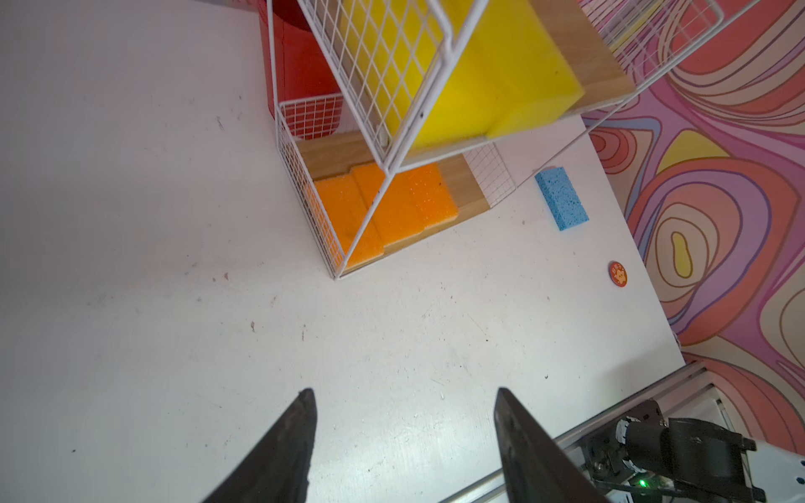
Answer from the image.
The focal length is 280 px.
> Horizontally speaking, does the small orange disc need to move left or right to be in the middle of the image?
Left
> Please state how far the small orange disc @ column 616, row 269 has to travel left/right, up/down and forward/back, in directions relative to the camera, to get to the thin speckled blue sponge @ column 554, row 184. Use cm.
13.2 cm to the left, 16.4 cm up and 0.8 cm back
